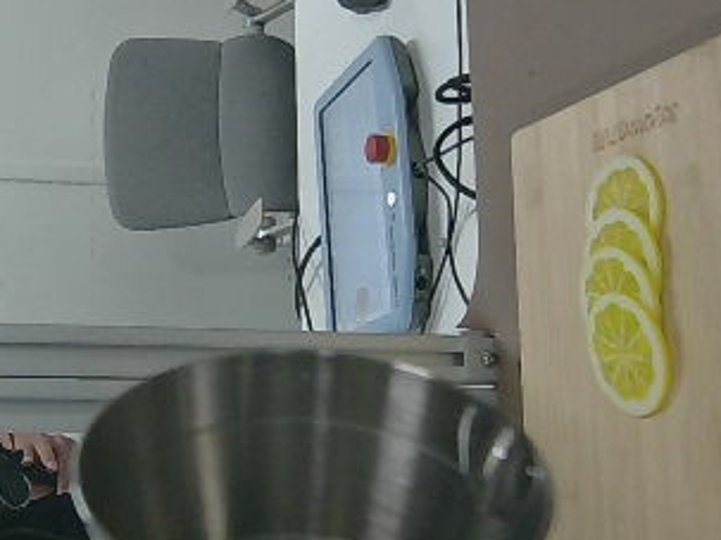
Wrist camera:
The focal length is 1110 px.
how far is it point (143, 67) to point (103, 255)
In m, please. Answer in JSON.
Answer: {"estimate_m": 0.50}
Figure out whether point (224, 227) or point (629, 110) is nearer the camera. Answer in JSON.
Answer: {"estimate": "point (629, 110)"}
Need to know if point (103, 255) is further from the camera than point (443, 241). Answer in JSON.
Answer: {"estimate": true}
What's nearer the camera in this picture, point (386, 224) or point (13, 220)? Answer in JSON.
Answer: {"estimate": "point (386, 224)"}
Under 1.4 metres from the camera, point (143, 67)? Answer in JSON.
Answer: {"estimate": false}
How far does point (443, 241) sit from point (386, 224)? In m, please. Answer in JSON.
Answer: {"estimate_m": 0.08}
